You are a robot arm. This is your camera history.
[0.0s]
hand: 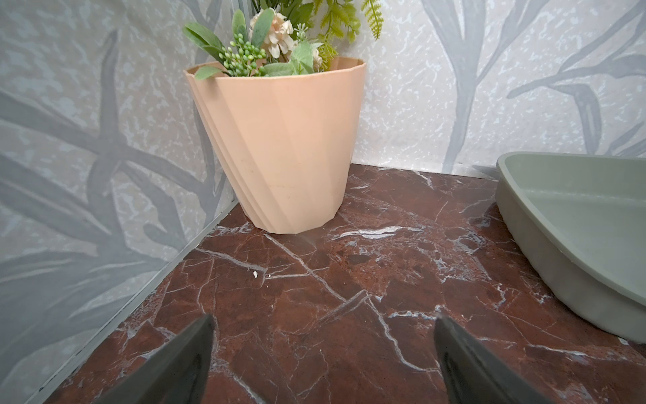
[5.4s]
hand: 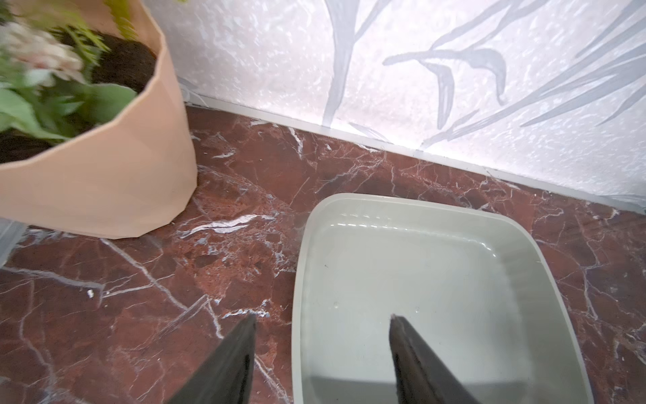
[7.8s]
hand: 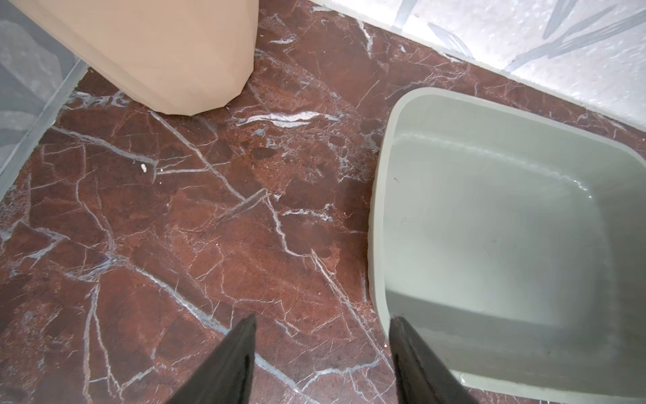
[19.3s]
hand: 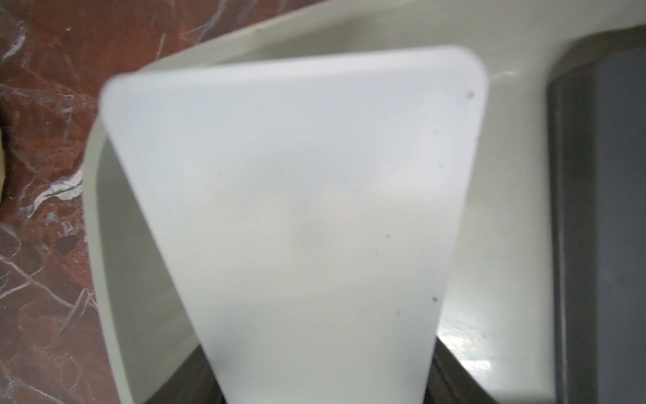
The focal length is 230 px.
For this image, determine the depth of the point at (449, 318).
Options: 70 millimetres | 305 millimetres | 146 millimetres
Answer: 146 millimetres
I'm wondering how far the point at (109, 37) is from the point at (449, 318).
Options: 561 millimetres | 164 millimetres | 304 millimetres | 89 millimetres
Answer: 304 millimetres
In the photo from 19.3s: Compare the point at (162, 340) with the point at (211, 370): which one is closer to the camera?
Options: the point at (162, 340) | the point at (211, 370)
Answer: the point at (211, 370)
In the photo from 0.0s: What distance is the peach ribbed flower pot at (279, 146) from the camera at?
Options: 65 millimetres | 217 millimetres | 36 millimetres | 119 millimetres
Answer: 217 millimetres
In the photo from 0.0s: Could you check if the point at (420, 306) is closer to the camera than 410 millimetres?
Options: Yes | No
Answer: Yes
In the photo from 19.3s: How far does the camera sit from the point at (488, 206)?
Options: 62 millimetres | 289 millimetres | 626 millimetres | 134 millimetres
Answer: 134 millimetres
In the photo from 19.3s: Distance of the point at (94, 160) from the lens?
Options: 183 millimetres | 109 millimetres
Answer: 109 millimetres
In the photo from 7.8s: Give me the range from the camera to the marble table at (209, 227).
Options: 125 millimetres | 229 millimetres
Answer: 229 millimetres
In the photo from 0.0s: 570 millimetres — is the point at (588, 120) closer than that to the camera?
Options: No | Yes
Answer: Yes
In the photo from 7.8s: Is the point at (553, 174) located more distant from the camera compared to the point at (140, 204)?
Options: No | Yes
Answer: Yes
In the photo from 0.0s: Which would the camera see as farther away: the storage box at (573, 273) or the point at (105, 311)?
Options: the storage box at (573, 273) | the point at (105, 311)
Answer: the point at (105, 311)
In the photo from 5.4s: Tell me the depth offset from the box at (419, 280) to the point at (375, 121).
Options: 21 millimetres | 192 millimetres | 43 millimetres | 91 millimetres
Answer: 91 millimetres
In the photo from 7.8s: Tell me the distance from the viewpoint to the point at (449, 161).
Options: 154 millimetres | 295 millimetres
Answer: 295 millimetres
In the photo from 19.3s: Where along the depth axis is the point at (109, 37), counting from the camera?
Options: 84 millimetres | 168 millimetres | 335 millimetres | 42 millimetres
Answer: 168 millimetres
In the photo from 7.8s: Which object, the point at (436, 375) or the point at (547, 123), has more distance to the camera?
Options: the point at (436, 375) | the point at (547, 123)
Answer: the point at (547, 123)
